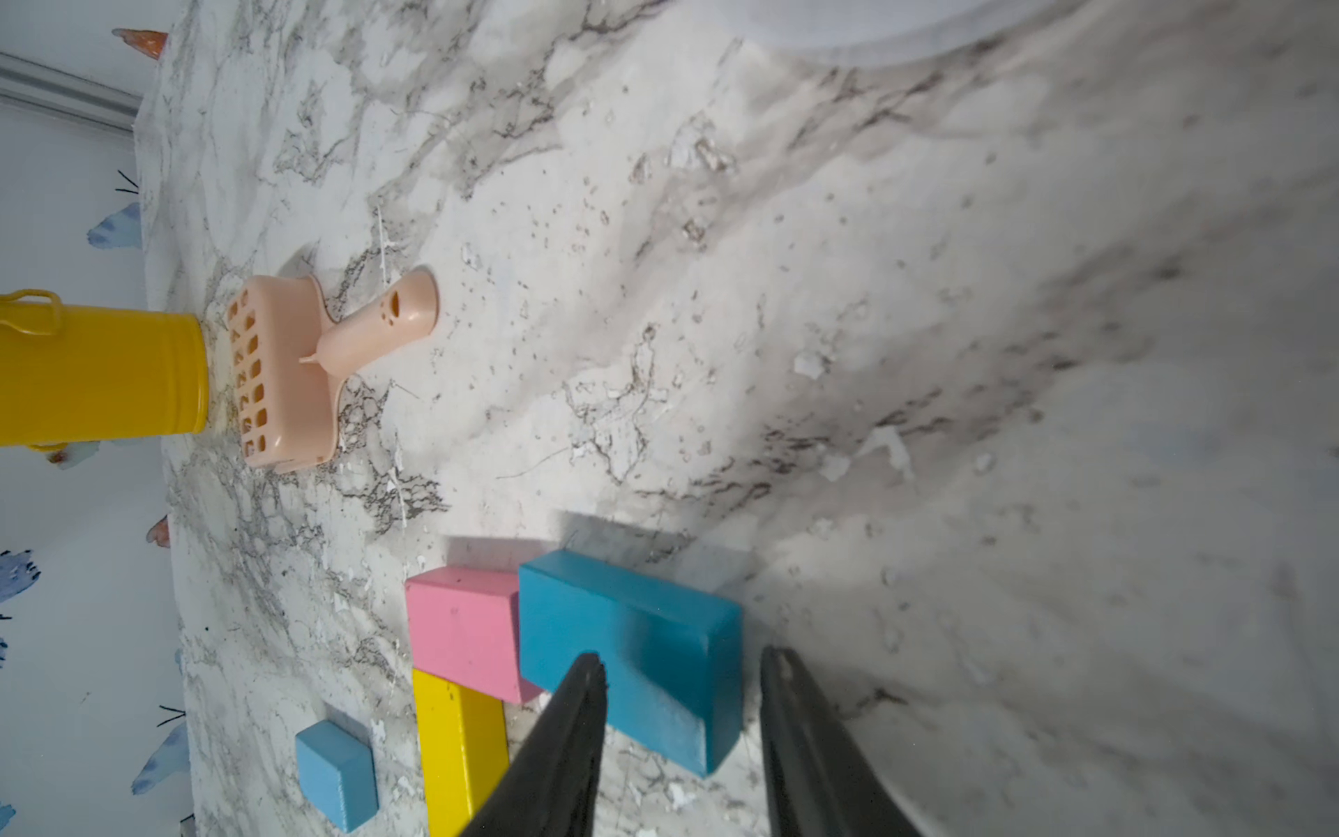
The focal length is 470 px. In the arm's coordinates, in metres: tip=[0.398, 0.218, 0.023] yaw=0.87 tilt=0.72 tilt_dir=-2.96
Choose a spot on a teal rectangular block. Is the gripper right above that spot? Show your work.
Teal rectangular block: pixel (579, 609)
Where the gripper would land: (678, 681)
Offset right in the picture ≈ -0.028 m
Offset up in the picture ≈ 0.007 m
Picture right, in the arm's axes = (cos(yaw), sin(yaw)) = (cos(0.87), sin(0.87)) = (0.645, 0.764)
Picture up, in the arm's axes = (-sin(yaw), cos(yaw)) = (-0.764, 0.645)
Move = offset right × picture right + offset up × picture up = -0.028 × (0.645, 0.764) + 0.007 × (-0.764, 0.645) = (-0.023, -0.017) m
New position = tip + move = (0.398, 0.218) + (-0.023, -0.017) = (0.375, 0.201) m
Length of the move = √((-0.023)² + (-0.017)²) = 0.029 m
Lined up (within 0.02 m)? 0.029 ≥ 0.02, so no
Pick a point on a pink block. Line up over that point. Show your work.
Pink block: pixel (464, 630)
Where the gripper would land: (678, 681)
Offset right in the picture ≈ -0.079 m
Offset up in the picture ≈ -0.012 m, ignoring height (the point only appears above the landing spot because of the viewpoint)
Picture right, in the arm's axes = (cos(yaw), sin(yaw)) = (cos(0.87), sin(0.87)) = (0.645, 0.764)
Picture up, in the arm's axes = (-sin(yaw), cos(yaw)) = (-0.764, 0.645)
Move = offset right × picture right + offset up × picture up = -0.079 × (0.645, 0.764) + (-0.012) × (-0.764, 0.645) = (-0.042, -0.068) m
New position = tip + move = (0.398, 0.218) + (-0.042, -0.068) = (0.356, 0.150) m
Length of the move = √((-0.042)² + (-0.068)²) = 0.080 m
Lined up before the move (within 0.02 m)? 0.080 ≥ 0.02, so no
